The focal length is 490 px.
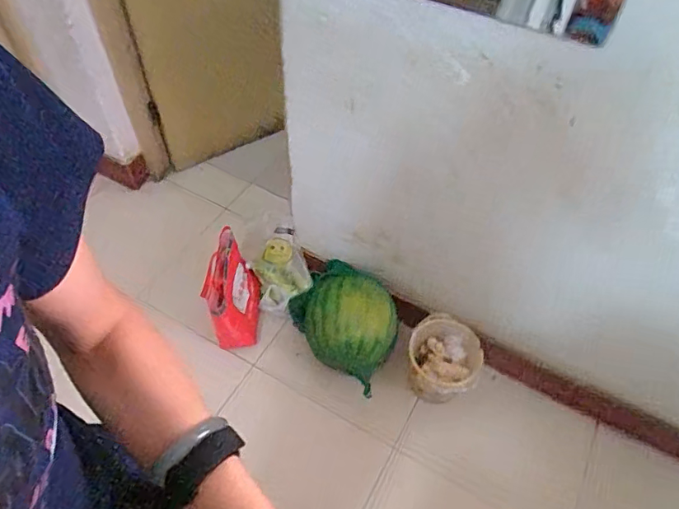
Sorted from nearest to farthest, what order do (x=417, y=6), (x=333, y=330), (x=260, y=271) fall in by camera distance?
(x=417, y=6)
(x=333, y=330)
(x=260, y=271)

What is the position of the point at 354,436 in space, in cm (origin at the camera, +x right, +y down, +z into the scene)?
(4.3, 51.0, 138.1)

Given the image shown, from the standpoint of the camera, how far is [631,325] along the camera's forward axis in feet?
4.024

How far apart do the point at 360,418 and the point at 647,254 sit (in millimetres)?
836

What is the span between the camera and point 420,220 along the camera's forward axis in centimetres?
132.9

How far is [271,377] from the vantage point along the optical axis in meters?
1.479

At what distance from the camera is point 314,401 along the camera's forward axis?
56.68 inches

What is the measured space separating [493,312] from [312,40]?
2.843ft

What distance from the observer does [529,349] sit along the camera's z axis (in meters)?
1.408

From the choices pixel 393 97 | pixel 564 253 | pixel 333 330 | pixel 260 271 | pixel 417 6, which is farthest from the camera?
pixel 260 271

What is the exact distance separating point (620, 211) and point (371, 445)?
865mm

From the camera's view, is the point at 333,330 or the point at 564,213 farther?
the point at 333,330

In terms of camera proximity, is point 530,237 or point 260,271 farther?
point 260,271

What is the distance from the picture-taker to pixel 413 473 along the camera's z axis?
1323 millimetres

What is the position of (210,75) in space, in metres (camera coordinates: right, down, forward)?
(-0.452, -0.627, 1.729)

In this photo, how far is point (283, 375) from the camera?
4.865ft

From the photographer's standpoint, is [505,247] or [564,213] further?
[505,247]

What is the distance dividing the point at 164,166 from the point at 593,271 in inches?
60.86

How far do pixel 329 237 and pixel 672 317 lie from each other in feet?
2.993

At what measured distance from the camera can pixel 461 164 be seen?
1145mm

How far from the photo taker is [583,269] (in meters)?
1.205

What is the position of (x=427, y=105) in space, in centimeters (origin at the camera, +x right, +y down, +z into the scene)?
(18.7, -31.7, 105.3)

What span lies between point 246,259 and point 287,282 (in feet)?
0.538
